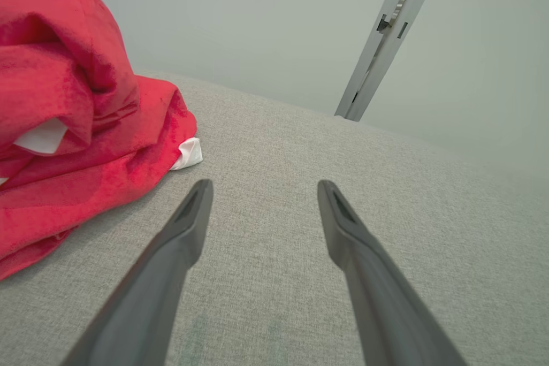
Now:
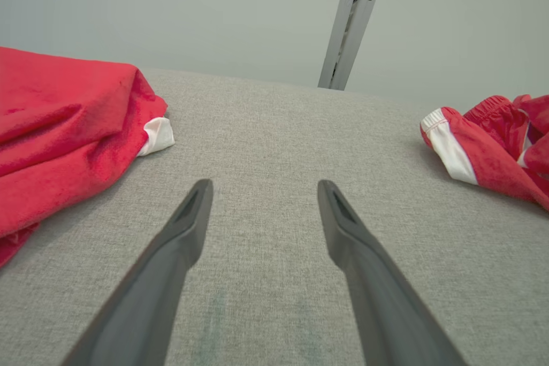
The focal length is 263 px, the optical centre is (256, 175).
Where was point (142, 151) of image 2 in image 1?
[174, 166]
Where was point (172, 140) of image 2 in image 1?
[200, 157]
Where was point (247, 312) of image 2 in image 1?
[255, 329]
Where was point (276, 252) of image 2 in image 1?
[285, 278]
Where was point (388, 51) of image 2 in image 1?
[409, 87]
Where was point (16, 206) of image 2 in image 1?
[69, 207]
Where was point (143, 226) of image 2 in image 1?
hidden
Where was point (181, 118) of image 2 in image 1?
[211, 135]
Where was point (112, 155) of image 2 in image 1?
[148, 167]
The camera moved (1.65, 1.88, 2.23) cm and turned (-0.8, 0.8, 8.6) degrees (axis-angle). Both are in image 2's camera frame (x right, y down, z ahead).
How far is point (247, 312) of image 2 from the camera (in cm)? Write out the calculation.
Same point in image 1: (255, 329)
Lens distortion: small
With the camera's turn undone = (255, 329) rotated by (0.8, -0.8, -8.6) degrees = (274, 323)
Shift in x = 274 − 247 = 27 px
Pixels from centre = 274 − 256 = 18 px
Depth = (focal length × move right − pixels from centre × move ahead) / shift = (263 × 1.65 − 18 × 2.23) / 27 = (433.95 − 40.14) / 27 = 393.81 / 27 = 14.6 cm
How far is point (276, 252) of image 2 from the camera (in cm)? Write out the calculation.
Same point in image 1: (285, 278)
Lens distortion: small
With the camera's turn undone = (285, 278) rotated by (0.8, -0.8, -8.6) degrees = (296, 268)
Shift in x = 296 − 276 = 20 px
Pixels from centre = 296 − 256 = 40 px
Depth = (focal length × move right − pixels from centre × move ahead) / shift = (263 × 1.65 − 40 × 2.23) / 20 = (433.95 − 89.2) / 20 = 344.75 / 20 = 17.2 cm
